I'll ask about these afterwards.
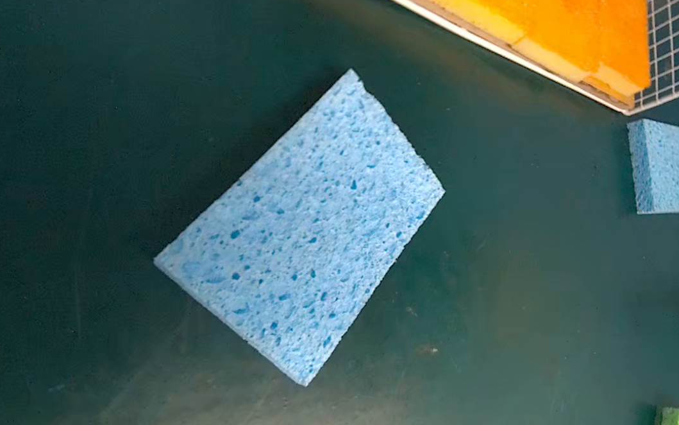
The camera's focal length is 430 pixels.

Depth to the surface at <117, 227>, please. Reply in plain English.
The camera is separated from the surface at <117, 227> by 18 cm.
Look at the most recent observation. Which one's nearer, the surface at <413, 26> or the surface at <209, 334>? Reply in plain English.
The surface at <413, 26> and the surface at <209, 334> differ in depth, and the closer of them is the surface at <209, 334>.
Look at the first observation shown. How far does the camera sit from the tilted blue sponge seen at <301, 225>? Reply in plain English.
The z-distance from the camera to the tilted blue sponge seen at <301, 225> is 19 cm.
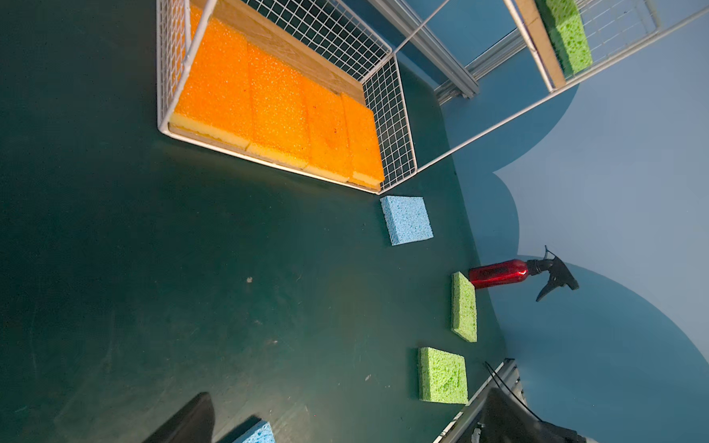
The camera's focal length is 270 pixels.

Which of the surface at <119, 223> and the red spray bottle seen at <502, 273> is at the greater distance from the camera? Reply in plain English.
In terms of distance to the camera, between the surface at <119, 223> and the red spray bottle seen at <502, 273> the larger belongs to the red spray bottle seen at <502, 273>.
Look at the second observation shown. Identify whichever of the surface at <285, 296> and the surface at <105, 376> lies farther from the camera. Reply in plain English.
Comparing how far the surface at <285, 296> and the surface at <105, 376> are from the camera, the farther is the surface at <285, 296>.
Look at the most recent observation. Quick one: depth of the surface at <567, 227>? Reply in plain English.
The distance from the camera to the surface at <567, 227> is 64 cm.
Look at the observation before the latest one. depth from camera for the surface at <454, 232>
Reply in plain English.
The surface at <454, 232> has a depth from the camera of 25 cm.
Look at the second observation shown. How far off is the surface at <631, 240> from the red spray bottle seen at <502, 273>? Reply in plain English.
The red spray bottle seen at <502, 273> and the surface at <631, 240> are 26 cm apart.
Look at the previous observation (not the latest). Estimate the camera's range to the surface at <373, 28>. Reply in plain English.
The surface at <373, 28> sits 24 cm from the camera.
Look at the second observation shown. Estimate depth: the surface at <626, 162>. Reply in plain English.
The surface at <626, 162> appears at a camera distance of 58 cm.
